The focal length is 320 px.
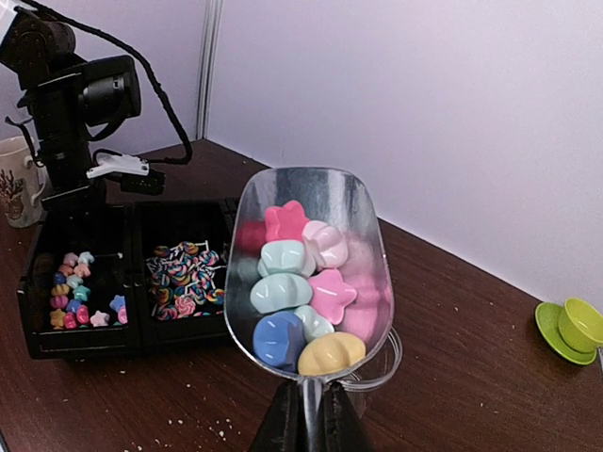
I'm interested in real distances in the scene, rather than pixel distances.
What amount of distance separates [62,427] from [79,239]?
0.743 feet

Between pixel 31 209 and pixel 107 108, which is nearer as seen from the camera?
pixel 107 108

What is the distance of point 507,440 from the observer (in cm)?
25.9

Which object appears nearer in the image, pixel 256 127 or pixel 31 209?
pixel 31 209

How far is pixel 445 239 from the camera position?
609 millimetres

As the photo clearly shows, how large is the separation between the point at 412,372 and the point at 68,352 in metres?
0.37

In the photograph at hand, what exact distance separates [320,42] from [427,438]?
0.72 meters

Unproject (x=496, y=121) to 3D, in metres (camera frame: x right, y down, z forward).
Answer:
(0.341, -0.185, 0.484)

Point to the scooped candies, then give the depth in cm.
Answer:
[306, 287], 11.5 cm

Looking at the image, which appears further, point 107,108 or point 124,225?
point 124,225

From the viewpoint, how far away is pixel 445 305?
17.94 inches

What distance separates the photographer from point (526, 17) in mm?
383

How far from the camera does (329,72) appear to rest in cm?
63.9

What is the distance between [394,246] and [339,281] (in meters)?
0.48

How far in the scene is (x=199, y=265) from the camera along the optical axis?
397mm

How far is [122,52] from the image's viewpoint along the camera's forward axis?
597 millimetres

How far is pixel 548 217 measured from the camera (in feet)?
1.56

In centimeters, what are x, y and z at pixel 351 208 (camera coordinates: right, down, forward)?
(2.0, -0.7, 13.8)
